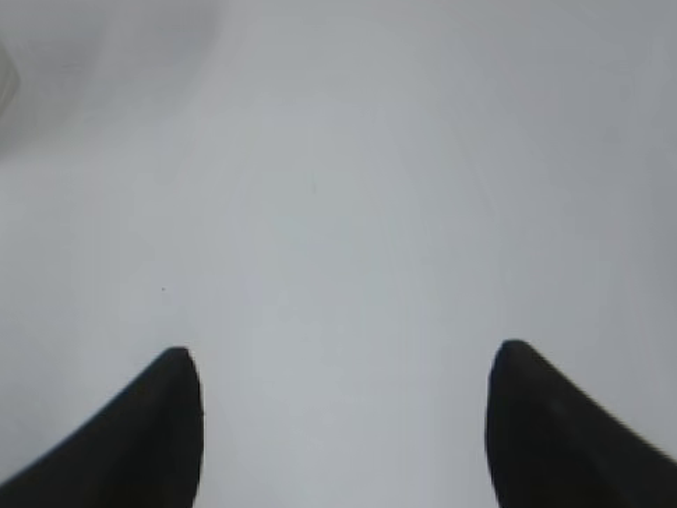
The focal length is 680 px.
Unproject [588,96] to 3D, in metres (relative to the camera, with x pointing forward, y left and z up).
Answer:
(0.417, -0.152, 0.096)

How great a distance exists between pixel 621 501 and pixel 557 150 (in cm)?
34.7

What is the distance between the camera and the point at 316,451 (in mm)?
300

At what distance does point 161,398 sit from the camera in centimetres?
9.8

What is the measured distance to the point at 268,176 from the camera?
1.266 feet

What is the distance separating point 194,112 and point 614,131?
24.9 cm

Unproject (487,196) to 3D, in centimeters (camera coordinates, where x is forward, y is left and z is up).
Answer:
(37.6, -8.2, 3.2)

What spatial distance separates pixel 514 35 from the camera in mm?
450

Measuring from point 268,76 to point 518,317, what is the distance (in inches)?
8.57

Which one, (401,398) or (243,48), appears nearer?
(401,398)

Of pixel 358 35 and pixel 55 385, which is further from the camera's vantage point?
pixel 358 35

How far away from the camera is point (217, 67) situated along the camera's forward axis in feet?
1.434

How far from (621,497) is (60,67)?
44.4 centimetres

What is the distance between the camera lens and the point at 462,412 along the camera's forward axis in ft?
0.998

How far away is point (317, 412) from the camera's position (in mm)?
309

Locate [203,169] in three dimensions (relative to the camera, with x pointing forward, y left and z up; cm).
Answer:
(38.9, 7.6, 4.8)

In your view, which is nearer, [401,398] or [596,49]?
[401,398]

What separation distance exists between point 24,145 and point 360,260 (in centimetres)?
20.9

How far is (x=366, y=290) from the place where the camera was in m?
0.344

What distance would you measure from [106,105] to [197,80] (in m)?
0.056

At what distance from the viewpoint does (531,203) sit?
373 mm
